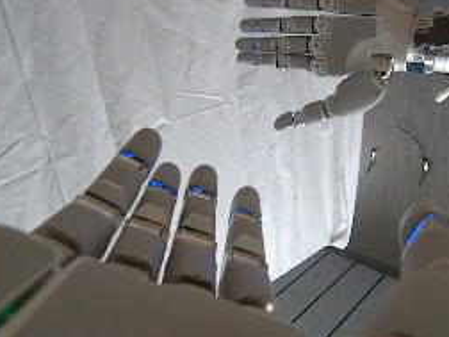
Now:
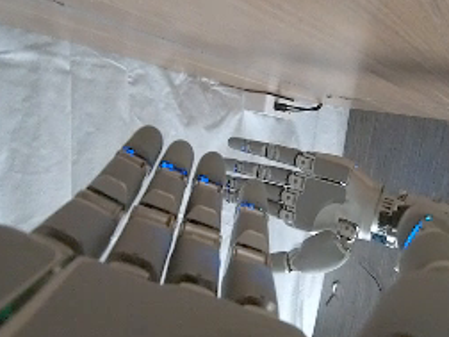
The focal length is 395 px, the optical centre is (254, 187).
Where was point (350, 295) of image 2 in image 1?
[389, 161]
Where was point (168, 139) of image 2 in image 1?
[182, 18]
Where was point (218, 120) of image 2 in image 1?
out of view
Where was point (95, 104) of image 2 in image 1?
out of view
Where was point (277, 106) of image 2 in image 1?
out of view
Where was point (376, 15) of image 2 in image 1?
out of view
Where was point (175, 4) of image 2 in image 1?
out of view
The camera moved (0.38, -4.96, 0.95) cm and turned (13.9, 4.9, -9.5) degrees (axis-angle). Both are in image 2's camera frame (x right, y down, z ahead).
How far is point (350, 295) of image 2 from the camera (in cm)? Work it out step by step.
Match in image 1: (389, 161)
Lens distortion: small, but non-square pixels can throw off triangulation
Estimated depth ≈ 212.9 cm
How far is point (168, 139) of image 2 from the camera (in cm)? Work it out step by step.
Match in image 1: (182, 18)
Lens distortion: small, but non-square pixels can throw off triangulation
Estimated depth ≈ 81.9 cm
